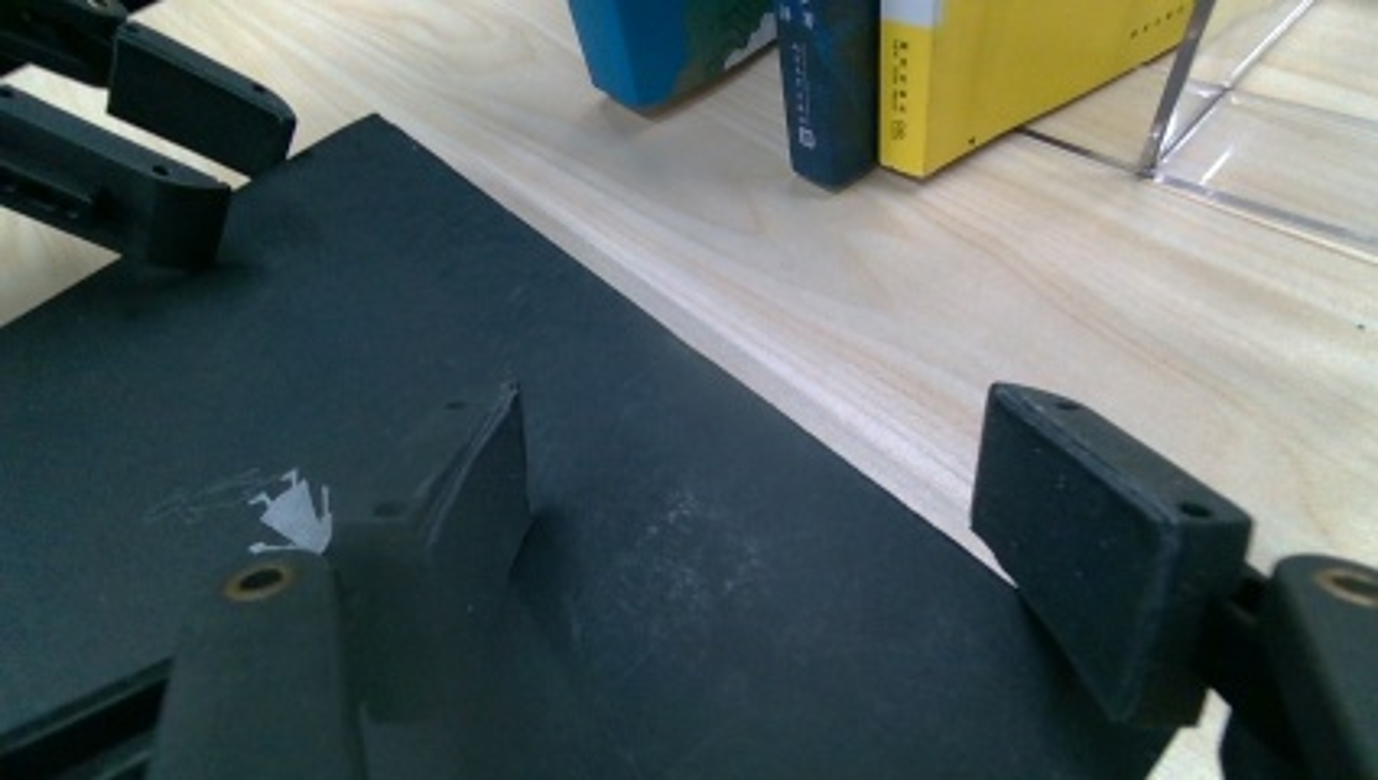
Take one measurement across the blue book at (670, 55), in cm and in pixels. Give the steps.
True span ≈ 5.4 cm
Opposite edges: (586, 55), (752, 55)
Apparent span = 752 − 586 = 166 px
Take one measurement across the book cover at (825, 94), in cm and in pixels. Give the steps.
True span ≈ 2.2 cm
Opposite edges: (784, 94), (875, 94)
Apparent span = 875 − 784 = 91 px
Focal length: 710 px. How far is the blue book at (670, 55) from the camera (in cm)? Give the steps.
Distance = focal length × true span / apparent span = 710 × 5.4 / 166 = 23.1 cm
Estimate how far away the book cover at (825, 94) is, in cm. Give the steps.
Distance = focal length × true span / apparent span = 710 × 2.2 / 91 = 17.2 cm
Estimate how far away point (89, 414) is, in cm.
13.5
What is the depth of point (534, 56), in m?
0.262
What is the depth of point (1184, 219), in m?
0.165
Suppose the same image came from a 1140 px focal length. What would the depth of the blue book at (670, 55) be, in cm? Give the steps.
Distance = focal length × true span / apparent span = 1140 × 5.4 / 166 = 37.1 cm
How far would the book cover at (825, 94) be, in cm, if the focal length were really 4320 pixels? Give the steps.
Distance = focal length × true span / apparent span = 4320 × 2.2 / 91 = 104.4 cm
